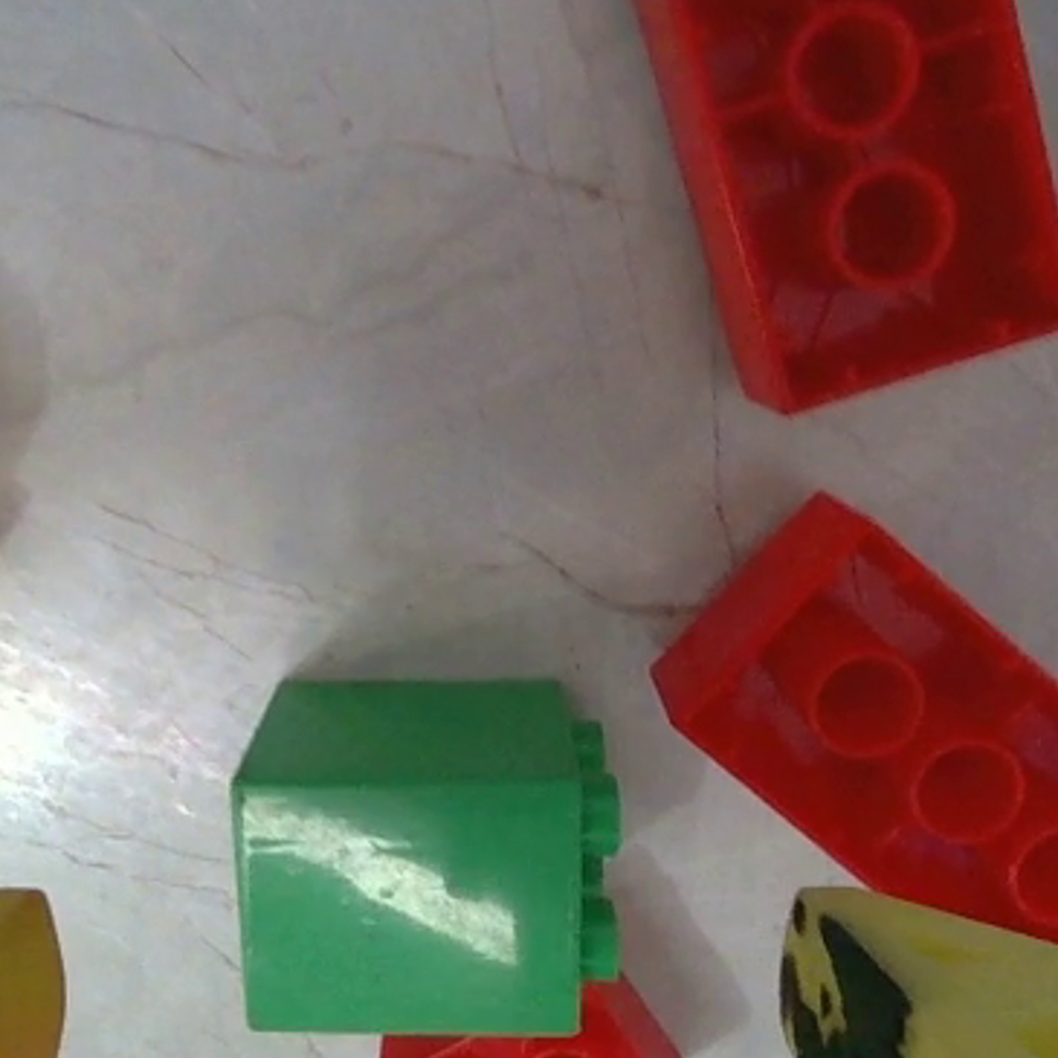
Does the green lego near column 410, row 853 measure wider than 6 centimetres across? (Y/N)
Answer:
N.
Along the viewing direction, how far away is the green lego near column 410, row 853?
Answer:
12.4 centimetres.
